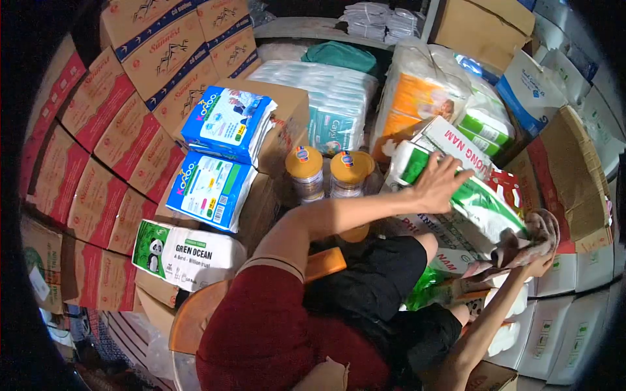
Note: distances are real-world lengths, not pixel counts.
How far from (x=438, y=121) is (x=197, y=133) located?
78.1 centimetres

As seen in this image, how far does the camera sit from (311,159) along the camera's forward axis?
69.3 cm

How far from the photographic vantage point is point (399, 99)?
685mm

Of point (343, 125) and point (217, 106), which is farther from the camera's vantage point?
point (343, 125)

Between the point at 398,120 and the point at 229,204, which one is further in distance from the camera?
the point at 398,120

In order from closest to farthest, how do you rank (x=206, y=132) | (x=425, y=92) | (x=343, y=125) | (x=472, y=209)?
(x=472, y=209) < (x=206, y=132) < (x=425, y=92) < (x=343, y=125)

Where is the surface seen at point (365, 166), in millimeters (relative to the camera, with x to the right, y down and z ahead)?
(149, -119, 748)

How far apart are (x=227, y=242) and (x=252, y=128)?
0.961ft

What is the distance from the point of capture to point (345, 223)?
32.4 cm

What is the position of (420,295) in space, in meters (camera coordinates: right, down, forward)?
(0.423, 0.443, 0.759)

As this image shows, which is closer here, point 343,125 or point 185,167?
point 185,167

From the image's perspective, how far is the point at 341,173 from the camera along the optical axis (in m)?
0.675

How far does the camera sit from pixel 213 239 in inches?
17.43

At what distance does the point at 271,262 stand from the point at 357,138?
955mm

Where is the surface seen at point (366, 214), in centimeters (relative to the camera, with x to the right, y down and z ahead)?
(6.5, 2.8, 32.8)

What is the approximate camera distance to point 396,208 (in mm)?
329

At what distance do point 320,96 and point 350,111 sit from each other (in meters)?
0.184

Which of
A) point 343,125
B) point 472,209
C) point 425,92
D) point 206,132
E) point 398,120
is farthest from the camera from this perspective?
point 343,125

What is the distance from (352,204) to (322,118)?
739 millimetres

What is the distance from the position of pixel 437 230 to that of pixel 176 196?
2.567ft

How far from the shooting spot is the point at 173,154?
2.463ft

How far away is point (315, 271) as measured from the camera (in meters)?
0.389

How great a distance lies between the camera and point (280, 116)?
0.706 m
